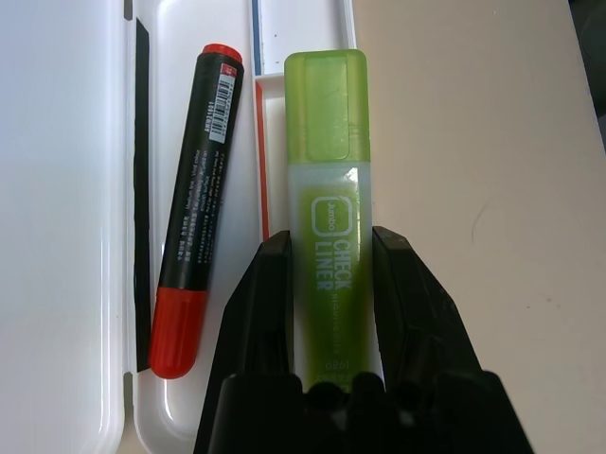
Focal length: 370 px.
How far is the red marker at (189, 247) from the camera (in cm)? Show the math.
Actual size ~ 12.6 cm
Edges: (168, 377), (222, 45)
Apparent size = sqrt((222 - 168)**2 + (377 - 45)**2) = 336 px
Depth = focal length * actual size / apparent size = 370 * 12.6 / 336 = 13.9 cm
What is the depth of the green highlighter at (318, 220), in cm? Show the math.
Actual size ~ 2.4 cm
Edges: (290, 222), (370, 219)
Apparent size = sqrt((370 - 290)**2 + (222 - 219)**2) = 80 px
Depth = focal length * actual size / apparent size = 370 * 2.4 / 80 = 11.1 cm
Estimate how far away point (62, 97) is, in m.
0.13
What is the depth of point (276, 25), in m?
0.16
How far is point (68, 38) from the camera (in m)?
0.13
